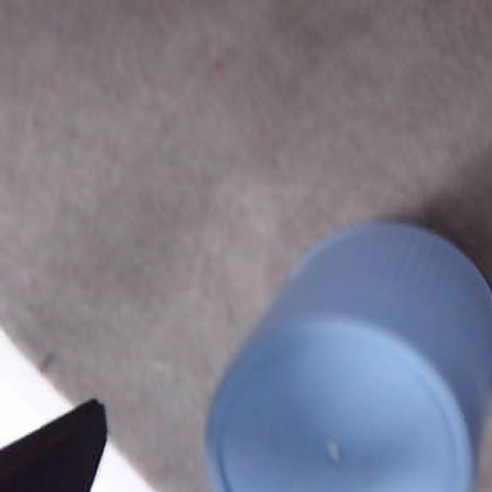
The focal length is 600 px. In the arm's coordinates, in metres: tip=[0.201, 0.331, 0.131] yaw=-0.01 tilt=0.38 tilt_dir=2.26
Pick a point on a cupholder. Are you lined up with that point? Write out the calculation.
Cupholder: pixel (348, 435)
Going straight down, the gripper lands at: (329, 417)
Offset right in the image ≈ 0.005 m
Offset up in the image ≈ -0.002 m
Image right, in the arm's axes = (cos(yaw), sin(yaw)) = (cos(-0.01), sin(-0.01)) = (1.000, -0.010)
Image up, in the arm's axes = (-sin(yaw), cos(yaw)) = (0.010, 1.000)
Move = offset right × image right + offset up × image up = 0.005 × (1.000, -0.010) + (-0.002) × (0.010, 1.000) = (0.005, -0.002) m
New position = tip + move = (0.201, 0.331) + (0.005, -0.002) = (0.206, 0.329) m
Length of the move = √(0.005² + (-0.002)²) = 0.005 m
Lined up (within 0.02 m)? 0.005 < 0.02, so yes
